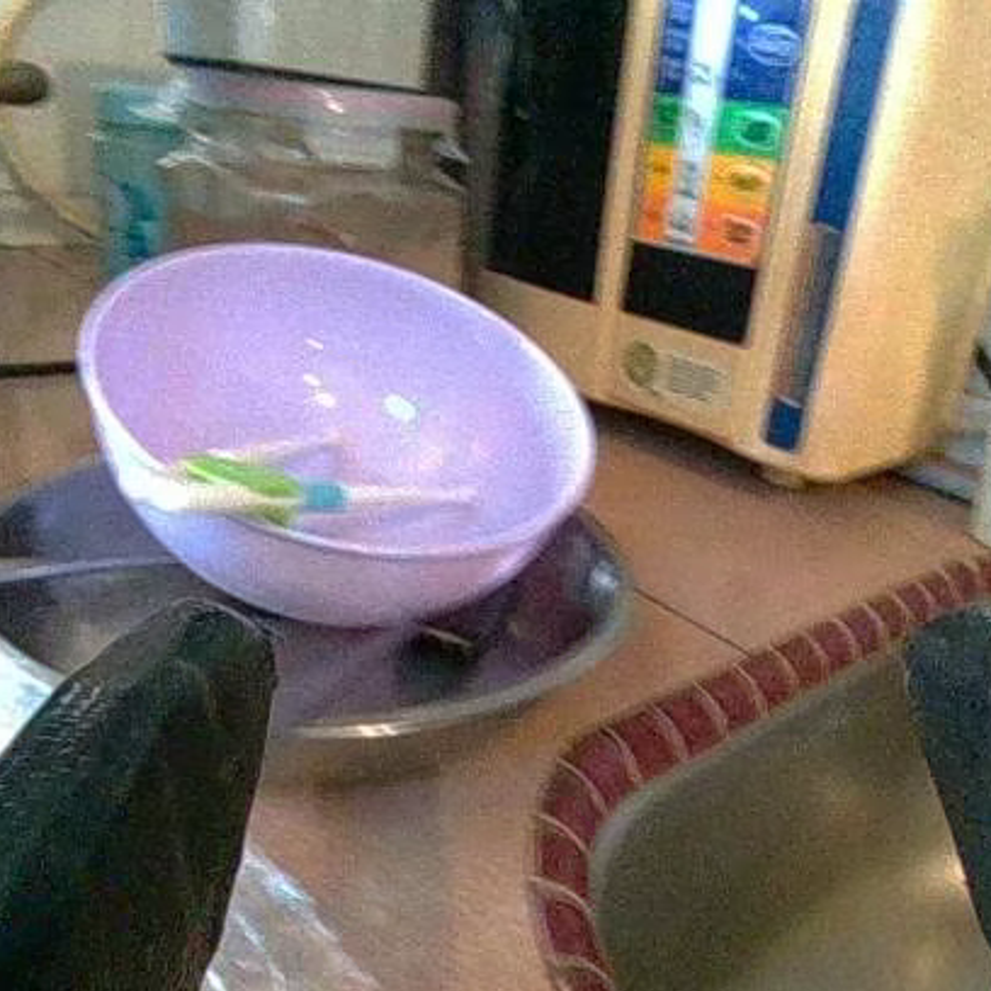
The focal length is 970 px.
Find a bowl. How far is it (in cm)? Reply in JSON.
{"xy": [261, 350], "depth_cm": 31.6}
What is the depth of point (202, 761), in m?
0.078
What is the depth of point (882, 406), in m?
0.406
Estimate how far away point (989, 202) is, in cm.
40.7
